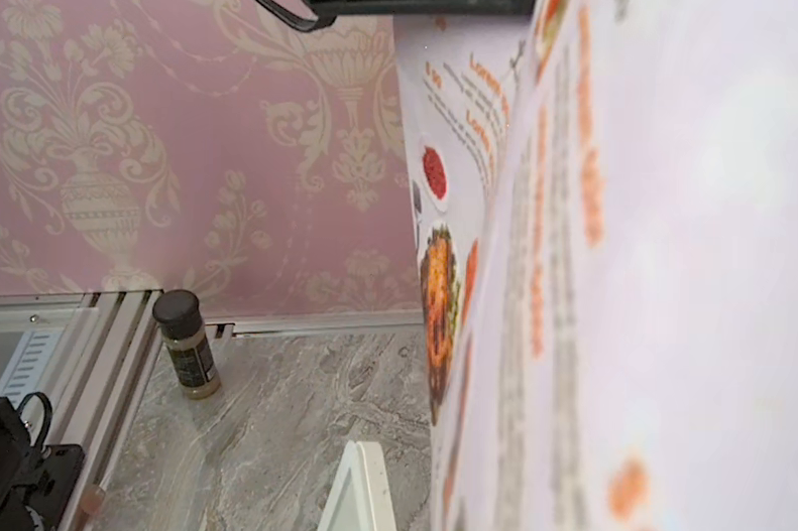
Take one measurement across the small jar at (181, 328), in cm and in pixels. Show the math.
Real size ≈ 11.1 cm
Edge pixels: (171, 290), (200, 398)
Size in pixels = √((200 − 171)² + (398 − 290)²) = 112 px
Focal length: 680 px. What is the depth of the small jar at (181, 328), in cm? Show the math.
Distance from the camera = focal length × real size ÷ size in pixels = 680 × 11.1 ÷ 112 = 67.4 cm
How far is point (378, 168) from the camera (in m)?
0.723
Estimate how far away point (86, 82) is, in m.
0.657
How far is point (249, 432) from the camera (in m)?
0.656
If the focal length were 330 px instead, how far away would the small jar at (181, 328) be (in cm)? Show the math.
Distance from the camera = focal length × real size ÷ size in pixels = 330 × 11.1 ÷ 112 = 32.7 cm
